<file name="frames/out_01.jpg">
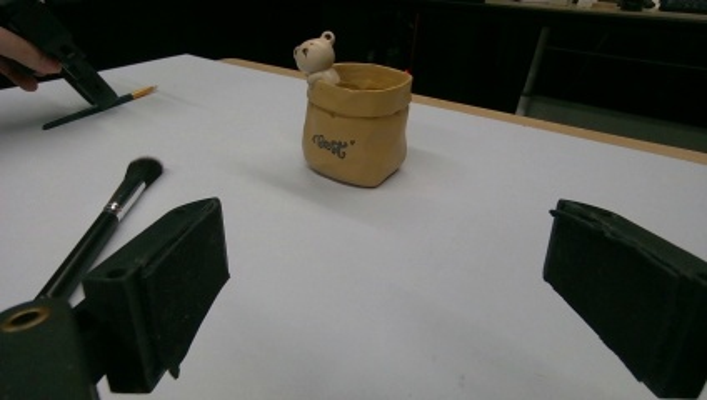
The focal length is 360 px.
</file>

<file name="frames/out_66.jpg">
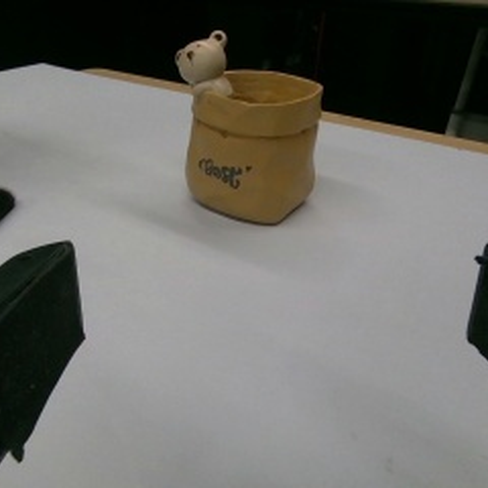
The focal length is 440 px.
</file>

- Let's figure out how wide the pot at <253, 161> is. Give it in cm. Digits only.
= 7.6
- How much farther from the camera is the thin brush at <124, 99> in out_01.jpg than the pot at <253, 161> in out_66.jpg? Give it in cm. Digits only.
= 18.2
